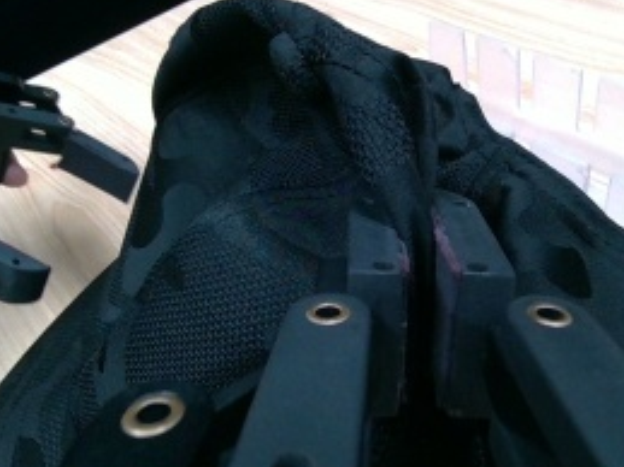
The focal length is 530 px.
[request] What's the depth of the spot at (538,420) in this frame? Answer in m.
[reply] 0.059 m
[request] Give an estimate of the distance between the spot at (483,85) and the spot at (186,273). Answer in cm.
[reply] 25.9 cm
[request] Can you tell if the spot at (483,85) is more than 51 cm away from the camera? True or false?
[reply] false
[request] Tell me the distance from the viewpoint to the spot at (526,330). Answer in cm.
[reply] 6.6 cm
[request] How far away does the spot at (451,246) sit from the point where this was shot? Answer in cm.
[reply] 8.5 cm
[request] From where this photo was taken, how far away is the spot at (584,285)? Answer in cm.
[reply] 9.1 cm
